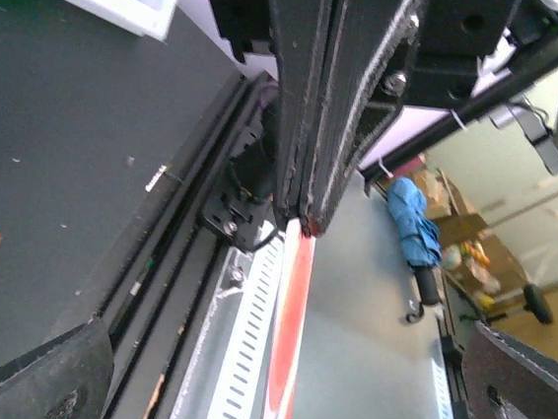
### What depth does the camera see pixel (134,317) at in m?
0.295 m

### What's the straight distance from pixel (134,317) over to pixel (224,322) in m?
0.085 m

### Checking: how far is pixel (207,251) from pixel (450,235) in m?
3.104 m

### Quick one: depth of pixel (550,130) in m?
0.674 m

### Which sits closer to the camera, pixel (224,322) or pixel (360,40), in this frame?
pixel (360,40)

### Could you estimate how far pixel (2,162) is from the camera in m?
0.283 m

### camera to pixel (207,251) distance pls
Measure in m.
0.384 m

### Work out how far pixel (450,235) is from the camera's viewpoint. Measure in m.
3.116 m

